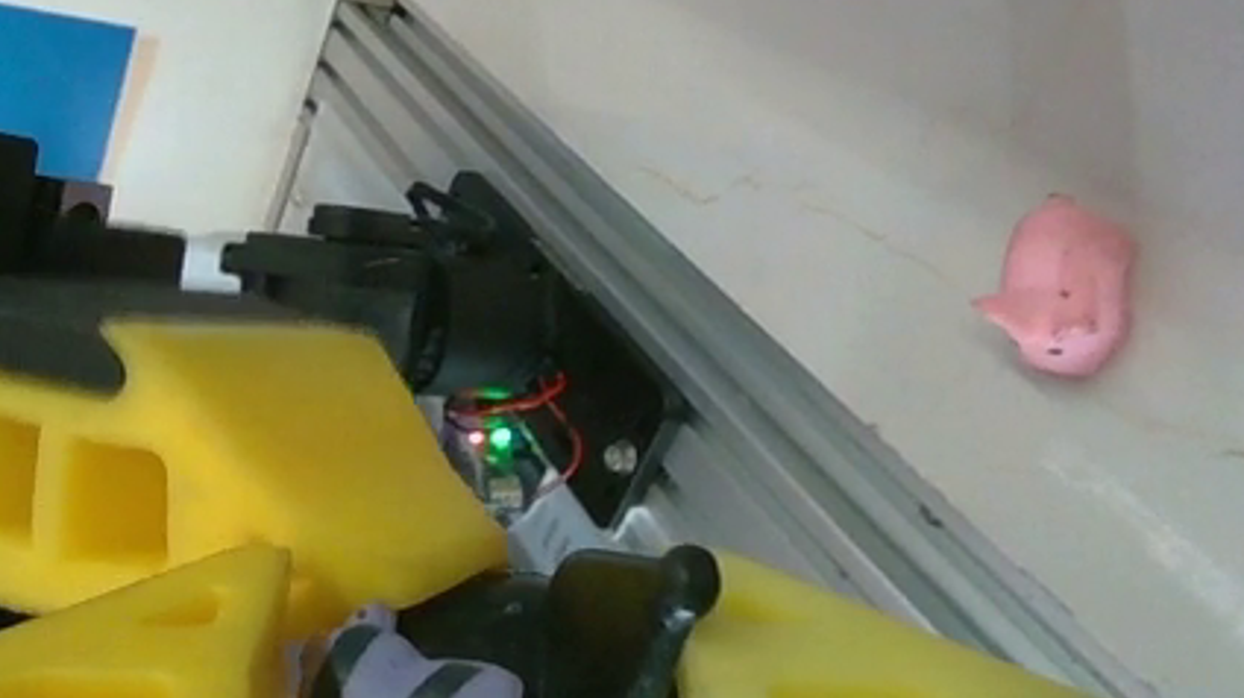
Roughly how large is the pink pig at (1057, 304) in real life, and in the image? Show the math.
Real span ≈ 4.4 cm
Opposite edges: (1025, 363), (1105, 220)
Apparent span = √((1105 - 1025)² + (363 - 220)²) = 164 px
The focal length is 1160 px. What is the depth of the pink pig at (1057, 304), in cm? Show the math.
Depth = focal length · real span / apparent span = 1160 · 4.4 / 164 = 31.1 cm
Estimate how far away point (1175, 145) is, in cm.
30.5
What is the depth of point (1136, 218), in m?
0.31
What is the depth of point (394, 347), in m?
0.45
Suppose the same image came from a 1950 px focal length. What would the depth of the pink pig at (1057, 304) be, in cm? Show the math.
Depth = focal length · real span / apparent span = 1950 · 4.4 / 164 = 52.3 cm
